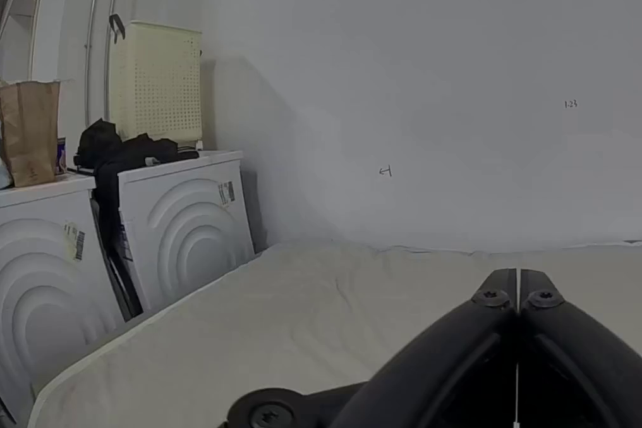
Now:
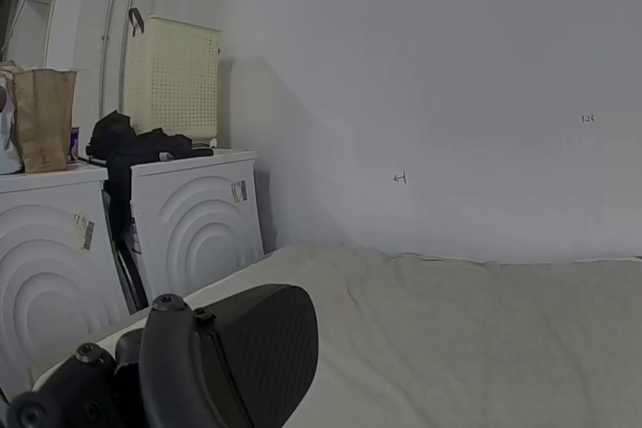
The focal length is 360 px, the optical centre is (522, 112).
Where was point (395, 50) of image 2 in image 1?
[375, 42]
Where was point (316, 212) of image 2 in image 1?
[304, 209]
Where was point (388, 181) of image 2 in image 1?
[374, 174]
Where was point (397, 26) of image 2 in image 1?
[376, 19]
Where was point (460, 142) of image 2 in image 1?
[443, 132]
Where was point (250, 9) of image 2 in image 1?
[230, 8]
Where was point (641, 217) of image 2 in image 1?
[628, 201]
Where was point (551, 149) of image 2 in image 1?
[535, 136]
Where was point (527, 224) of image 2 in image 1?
[514, 212]
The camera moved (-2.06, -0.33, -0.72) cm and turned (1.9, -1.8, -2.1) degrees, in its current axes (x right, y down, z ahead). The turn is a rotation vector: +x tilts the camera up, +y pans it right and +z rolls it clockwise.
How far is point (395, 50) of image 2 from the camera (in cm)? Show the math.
Match in image 1: (375, 42)
Lens distortion: too large to triangulate
Depth ≈ 119.6 cm
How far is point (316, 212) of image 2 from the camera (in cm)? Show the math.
Match in image 1: (304, 209)
Lens distortion: too large to triangulate
Depth ≈ 120.8 cm
